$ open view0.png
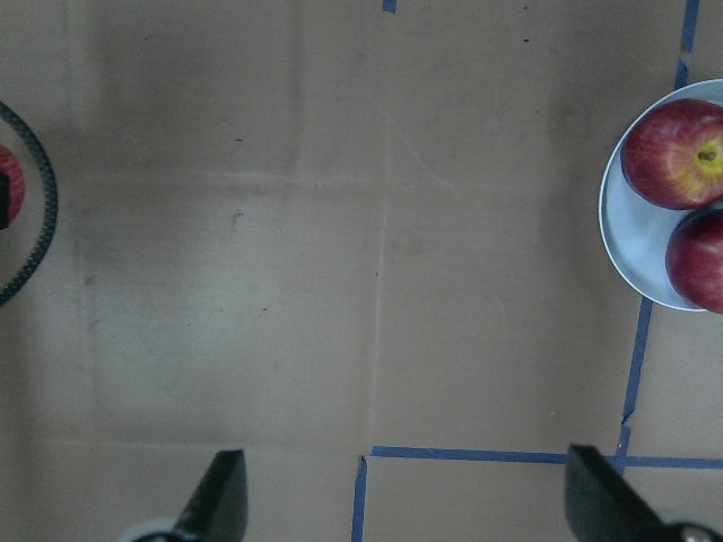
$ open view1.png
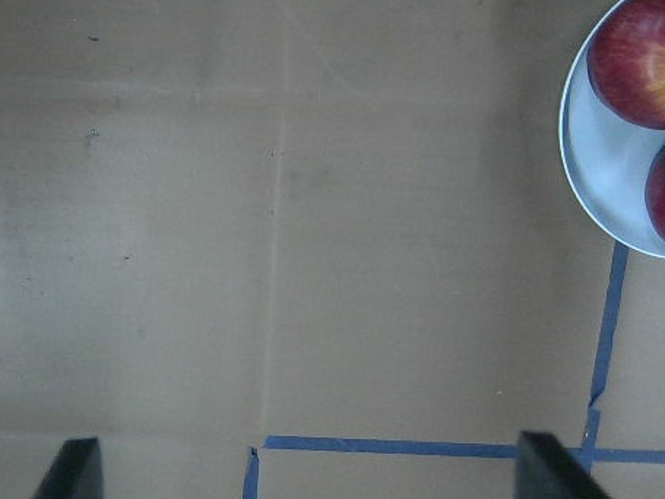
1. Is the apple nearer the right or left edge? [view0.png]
right
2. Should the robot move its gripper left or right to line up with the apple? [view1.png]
right
